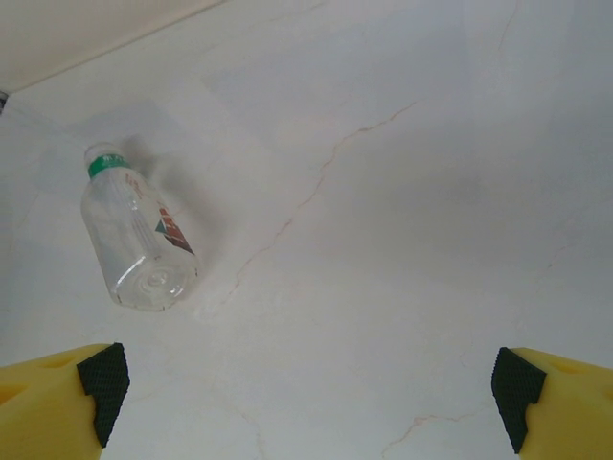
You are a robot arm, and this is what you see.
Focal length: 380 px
**pixel <73, 269> or the bottle seen at <137, 234> nearer to camera**
the bottle seen at <137, 234>

**Is it more than 11 cm from the camera to pixel <466, 196>? Write 1 for yes and 0 for no.**
1

**Find the real distance, not the image one, between the bottle seen at <137, 234> and pixel <73, 269>. Roughly is fine.**
18 cm

**What depth does the camera see pixel <258, 348> at? Roughly is fine.**
28 cm

**Estimate the distance between the camera and pixel <230, 212>. Roughly is fine.**
34 cm

**I want to know how far pixel <312, 312> is from the camera. Roughly is fine.**
27 cm

**Estimate how far from the lens pixel <23, 155> is. Roughly is fine.**
56 cm

